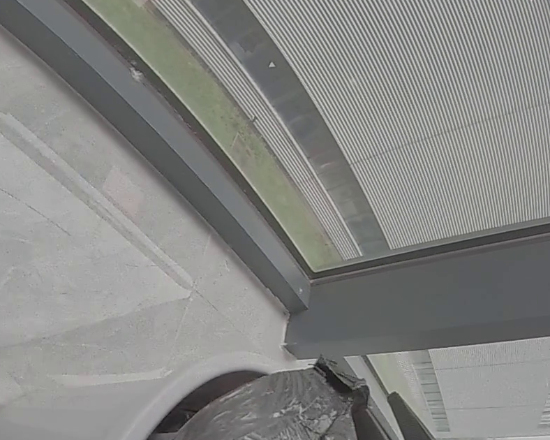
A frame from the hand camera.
Question: dist the surface at (x=464, y=412) to the surface at (x=109, y=255)? No need to be exact. Reply in plain English.
Answer: About 1.28m.

Question: How far apart are the surface at (x=401, y=385) and the surface at (x=31, y=135) in real space, point to point? No need to be exact. Reply in plain English.
Answer: Around 1.16m.

Question: Give me the direct distance from the surface at (x=188, y=54) to the surface at (x=270, y=126). No need to be exact. Reply in plain English.
Answer: It comes to 0.16m.

Question: Which is the far one, the surface at (x=188, y=54) or the surface at (x=401, y=385)? Reply in plain English.
Answer: The more distant is the surface at (x=401, y=385).

Question: From the camera's point of view, which is nearer: the surface at (x=183, y=133) or the surface at (x=109, y=255)? Reply in plain English.
Answer: The surface at (x=109, y=255), I think.

Question: For this image, determine the depth of the surface at (x=270, y=126). No need to be exact. Reply in plain English.
Answer: Looks like 0.57m.

Question: Next: depth of the surface at (x=464, y=412) minus depth of the surface at (x=31, y=135). No need to be exact. Reply in plain English.
Answer: 0.77m behind.

